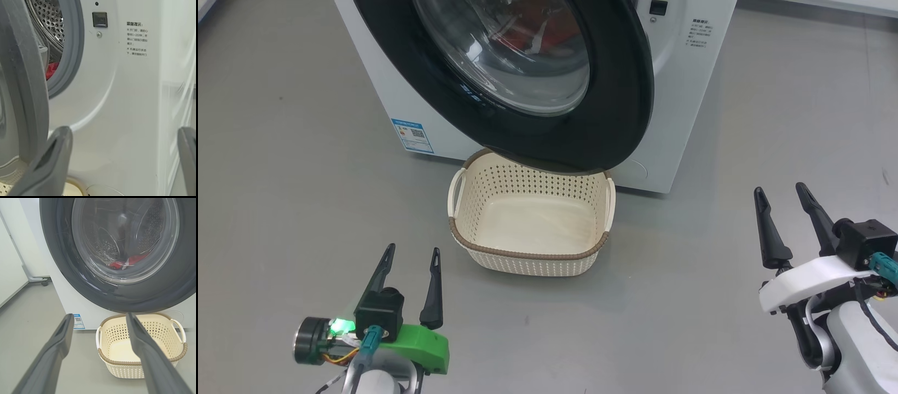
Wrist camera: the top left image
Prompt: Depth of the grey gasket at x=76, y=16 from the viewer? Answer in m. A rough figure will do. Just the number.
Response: 0.41

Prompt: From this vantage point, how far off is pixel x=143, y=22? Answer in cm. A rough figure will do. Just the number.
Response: 36

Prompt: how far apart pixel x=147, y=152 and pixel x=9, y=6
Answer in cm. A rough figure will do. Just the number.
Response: 32

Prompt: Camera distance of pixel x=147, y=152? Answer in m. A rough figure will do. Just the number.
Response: 0.46

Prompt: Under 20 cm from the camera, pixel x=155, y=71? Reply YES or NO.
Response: NO

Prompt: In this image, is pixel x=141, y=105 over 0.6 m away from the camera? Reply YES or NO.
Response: NO

